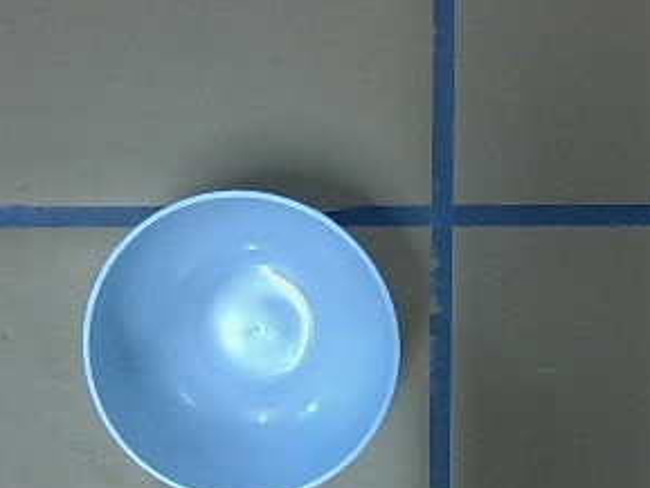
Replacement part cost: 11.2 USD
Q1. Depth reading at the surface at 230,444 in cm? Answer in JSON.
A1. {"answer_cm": 48.9}

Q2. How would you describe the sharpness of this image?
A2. Slightly soft and low resolution

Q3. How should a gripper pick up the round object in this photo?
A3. Pinch it gently by the rim, with one finger inside and one outside.

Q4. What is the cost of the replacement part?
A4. 11.2 USD

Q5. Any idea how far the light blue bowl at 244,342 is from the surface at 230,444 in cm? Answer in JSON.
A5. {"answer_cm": 4.9}

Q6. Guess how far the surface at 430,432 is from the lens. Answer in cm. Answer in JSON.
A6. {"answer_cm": 50.5}

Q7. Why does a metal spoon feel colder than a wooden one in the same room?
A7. Metal conducts heat away from your hand faster than wood does.

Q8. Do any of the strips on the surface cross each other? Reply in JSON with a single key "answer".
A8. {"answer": "yes"}

